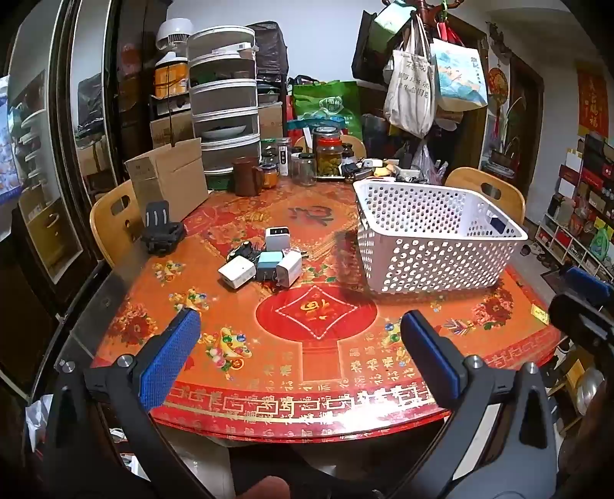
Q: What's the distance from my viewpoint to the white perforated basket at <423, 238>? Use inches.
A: 10.8 in
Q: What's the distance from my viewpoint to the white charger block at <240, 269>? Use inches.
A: 15.2 in
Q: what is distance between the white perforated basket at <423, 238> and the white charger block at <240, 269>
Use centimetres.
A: 28.6 cm
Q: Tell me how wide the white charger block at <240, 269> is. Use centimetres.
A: 5.5 cm
